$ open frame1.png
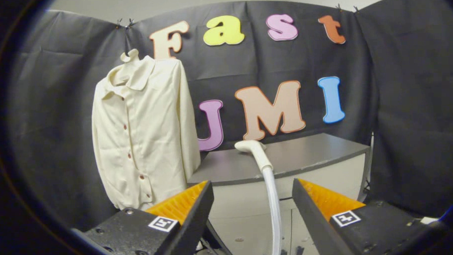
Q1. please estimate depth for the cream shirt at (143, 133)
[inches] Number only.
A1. 17.5

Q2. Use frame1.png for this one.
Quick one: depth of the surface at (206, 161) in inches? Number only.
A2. 22.9

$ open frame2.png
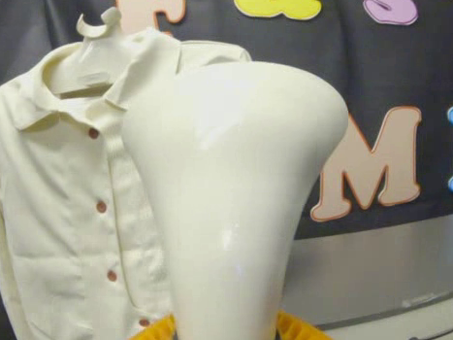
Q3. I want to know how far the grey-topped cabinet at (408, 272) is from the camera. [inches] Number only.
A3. 16.9

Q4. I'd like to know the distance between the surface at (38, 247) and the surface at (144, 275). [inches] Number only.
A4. 5.9

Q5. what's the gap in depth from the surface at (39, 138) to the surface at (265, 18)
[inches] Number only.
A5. 16.9

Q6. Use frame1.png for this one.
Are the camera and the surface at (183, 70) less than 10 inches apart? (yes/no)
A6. no

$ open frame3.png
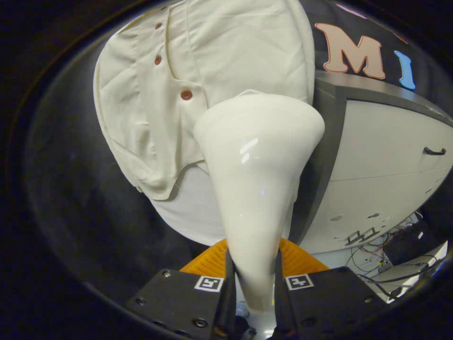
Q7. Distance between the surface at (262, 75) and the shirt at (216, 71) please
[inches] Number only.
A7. 2.3

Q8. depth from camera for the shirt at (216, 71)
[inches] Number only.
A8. 5.9

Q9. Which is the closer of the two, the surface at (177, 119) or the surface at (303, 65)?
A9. surface at (303, 65)

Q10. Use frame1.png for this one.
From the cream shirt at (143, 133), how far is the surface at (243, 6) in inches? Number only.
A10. 39.3

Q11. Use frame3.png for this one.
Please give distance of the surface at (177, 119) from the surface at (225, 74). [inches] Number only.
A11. 3.7

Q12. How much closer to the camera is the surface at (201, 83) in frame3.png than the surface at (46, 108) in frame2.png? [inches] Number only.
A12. 5.6

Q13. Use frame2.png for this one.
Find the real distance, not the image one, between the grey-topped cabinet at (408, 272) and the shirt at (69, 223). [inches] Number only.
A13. 20.3

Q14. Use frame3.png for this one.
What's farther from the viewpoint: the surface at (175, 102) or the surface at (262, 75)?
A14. surface at (175, 102)

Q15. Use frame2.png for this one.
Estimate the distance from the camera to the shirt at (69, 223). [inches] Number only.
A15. 13.3

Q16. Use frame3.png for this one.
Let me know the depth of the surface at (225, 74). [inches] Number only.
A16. 6.0

